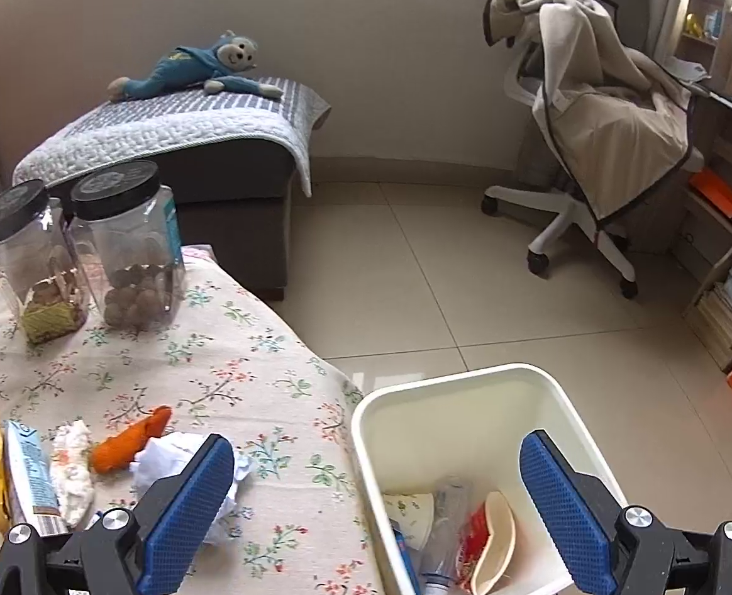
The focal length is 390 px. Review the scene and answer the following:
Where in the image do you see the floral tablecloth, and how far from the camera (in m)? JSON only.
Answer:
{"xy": [234, 359], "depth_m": 0.355}

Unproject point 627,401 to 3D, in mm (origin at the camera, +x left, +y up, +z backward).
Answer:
(-572, -214, -683)

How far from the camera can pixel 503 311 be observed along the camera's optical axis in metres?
0.856

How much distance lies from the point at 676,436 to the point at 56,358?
3.597 feet

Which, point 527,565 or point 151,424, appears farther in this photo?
point 527,565

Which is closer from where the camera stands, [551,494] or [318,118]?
[551,494]

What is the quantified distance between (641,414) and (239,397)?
0.803 m

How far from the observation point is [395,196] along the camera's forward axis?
4.038ft

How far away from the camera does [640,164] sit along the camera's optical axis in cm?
65.6

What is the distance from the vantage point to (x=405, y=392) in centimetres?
34.3

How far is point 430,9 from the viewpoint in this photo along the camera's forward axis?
0.935 meters

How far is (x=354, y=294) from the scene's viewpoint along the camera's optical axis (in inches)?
33.25

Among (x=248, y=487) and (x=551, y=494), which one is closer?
(x=551, y=494)

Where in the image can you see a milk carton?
(29, 472)

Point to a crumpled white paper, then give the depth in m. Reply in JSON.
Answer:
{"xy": [171, 460], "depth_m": 0.202}

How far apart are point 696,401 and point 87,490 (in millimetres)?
1169

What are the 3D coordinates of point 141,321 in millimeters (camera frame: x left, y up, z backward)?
(240, -21, -364)

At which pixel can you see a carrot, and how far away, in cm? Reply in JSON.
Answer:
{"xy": [128, 443], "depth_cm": 25.1}

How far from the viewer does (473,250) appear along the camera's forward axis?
103.3 centimetres

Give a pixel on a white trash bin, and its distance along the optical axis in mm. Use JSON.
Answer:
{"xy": [573, 414], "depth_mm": 332}

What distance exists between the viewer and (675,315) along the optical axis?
95.0 cm

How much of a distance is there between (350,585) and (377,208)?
3.461 ft
